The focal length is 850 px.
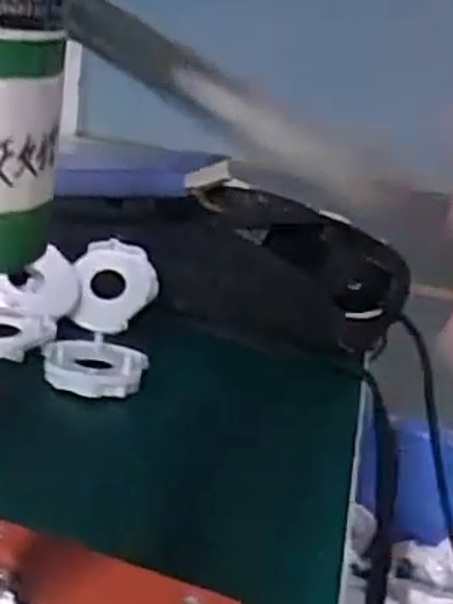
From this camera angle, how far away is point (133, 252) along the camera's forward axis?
0.599m

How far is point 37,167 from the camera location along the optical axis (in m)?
0.158

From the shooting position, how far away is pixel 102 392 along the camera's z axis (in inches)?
19.18

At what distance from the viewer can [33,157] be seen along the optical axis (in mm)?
156

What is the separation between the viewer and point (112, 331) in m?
0.572

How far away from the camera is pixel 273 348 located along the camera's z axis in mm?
580

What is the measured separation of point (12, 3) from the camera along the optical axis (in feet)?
0.457

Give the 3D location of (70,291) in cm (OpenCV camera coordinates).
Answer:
(-10.9, -0.8, 57.8)

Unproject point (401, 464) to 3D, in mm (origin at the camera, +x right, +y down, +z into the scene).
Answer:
(171, 161, 881)

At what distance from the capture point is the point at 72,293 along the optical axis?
0.577 m

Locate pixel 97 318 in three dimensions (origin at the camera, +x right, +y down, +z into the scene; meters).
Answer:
(-0.089, 0.011, 0.573)

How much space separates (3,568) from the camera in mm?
260
